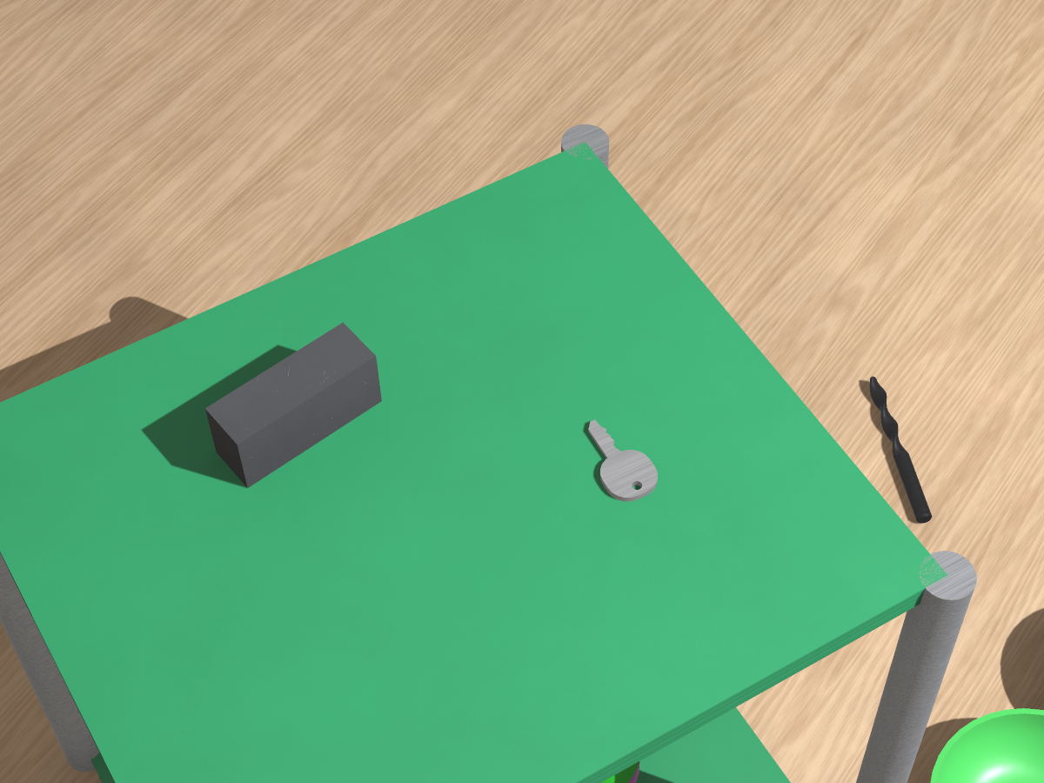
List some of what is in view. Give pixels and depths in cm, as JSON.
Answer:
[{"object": "block", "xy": [294, 404], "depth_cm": 74.5}]

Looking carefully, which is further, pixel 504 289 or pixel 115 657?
pixel 504 289

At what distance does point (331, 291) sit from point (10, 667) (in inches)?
14.39

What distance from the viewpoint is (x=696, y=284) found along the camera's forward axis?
81.7 cm

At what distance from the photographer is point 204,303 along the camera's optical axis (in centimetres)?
120.2

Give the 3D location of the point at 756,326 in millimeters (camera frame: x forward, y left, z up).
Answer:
(1185, -145, 40)

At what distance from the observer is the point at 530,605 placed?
0.726 metres

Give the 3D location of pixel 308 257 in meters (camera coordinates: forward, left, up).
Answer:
(1.223, 0.136, 0.085)

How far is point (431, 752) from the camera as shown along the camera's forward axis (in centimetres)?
69.1

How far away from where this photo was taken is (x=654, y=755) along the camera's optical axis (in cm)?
100.3

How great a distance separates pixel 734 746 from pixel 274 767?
1.244ft

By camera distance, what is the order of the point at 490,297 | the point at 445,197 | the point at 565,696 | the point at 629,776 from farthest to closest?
the point at 445,197
the point at 629,776
the point at 490,297
the point at 565,696

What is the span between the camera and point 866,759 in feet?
2.817

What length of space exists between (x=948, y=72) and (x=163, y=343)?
703mm

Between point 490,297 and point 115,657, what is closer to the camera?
point 115,657

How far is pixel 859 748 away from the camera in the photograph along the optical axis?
40.03 inches

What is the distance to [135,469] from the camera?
765 mm

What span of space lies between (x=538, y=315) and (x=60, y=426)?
7.97 inches
